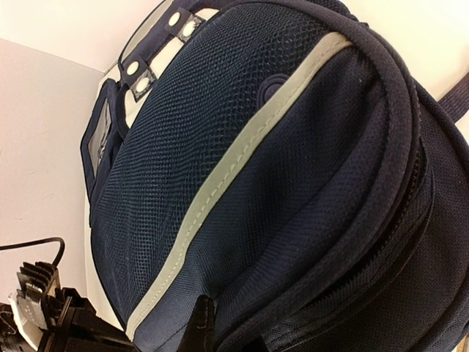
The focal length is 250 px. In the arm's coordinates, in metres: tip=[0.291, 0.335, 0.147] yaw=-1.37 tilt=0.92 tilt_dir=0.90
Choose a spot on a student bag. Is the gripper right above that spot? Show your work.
Student bag: pixel (279, 184)
Where the gripper would land: (234, 303)
Error right in the image ~ 0.019 m
Error up in the image ~ 0.047 m
Image right, in the arm's axes = (cos(yaw), sin(yaw)) = (cos(-1.37), sin(-1.37)) = (0.199, -0.980)
Image up, in the arm's axes = (-sin(yaw), cos(yaw)) = (0.980, 0.199)
Move = error right * image right + error up * image up = 0.019 * (0.199, -0.980) + 0.047 * (0.980, 0.199) = (0.050, -0.009) m
New position = tip + move = (0.291, 0.335) + (0.050, -0.009) = (0.341, 0.326) m
Length of the move = sqrt(0.050**2 + (-0.009)**2) = 0.051 m
Lined up (within 0.02 m)? 0.051 >= 0.02, so no
